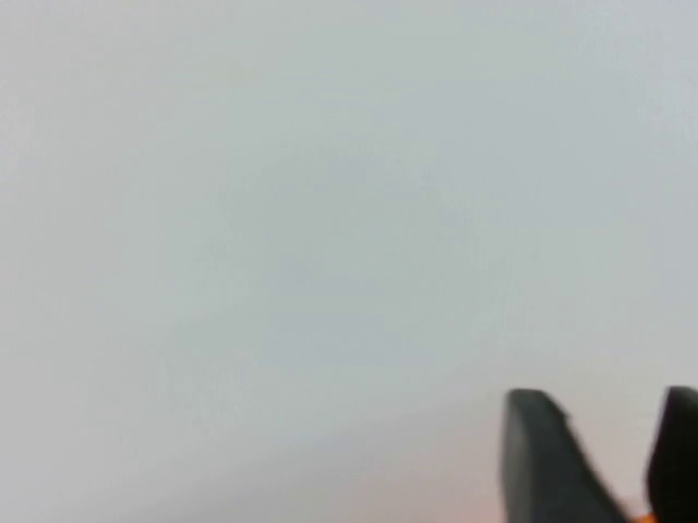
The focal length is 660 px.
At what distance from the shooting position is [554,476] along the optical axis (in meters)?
0.082

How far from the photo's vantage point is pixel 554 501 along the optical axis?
76mm

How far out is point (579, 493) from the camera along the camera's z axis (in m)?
0.078

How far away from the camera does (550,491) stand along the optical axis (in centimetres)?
7.8
